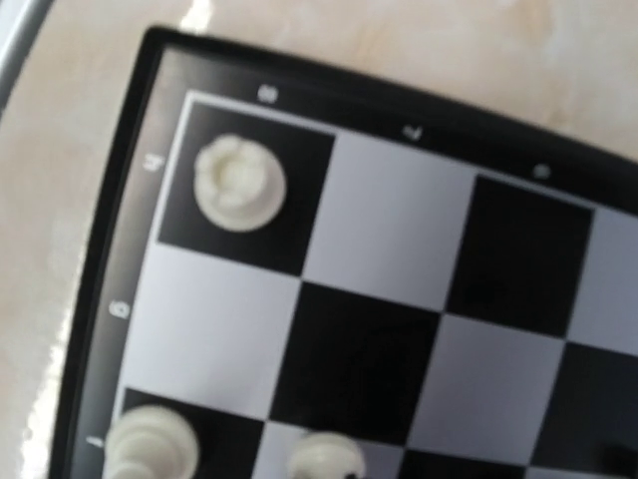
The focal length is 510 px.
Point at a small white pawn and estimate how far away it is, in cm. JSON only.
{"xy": [324, 454], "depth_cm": 9.6}
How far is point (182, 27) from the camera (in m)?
0.118
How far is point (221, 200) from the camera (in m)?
0.078
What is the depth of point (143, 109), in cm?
10.3
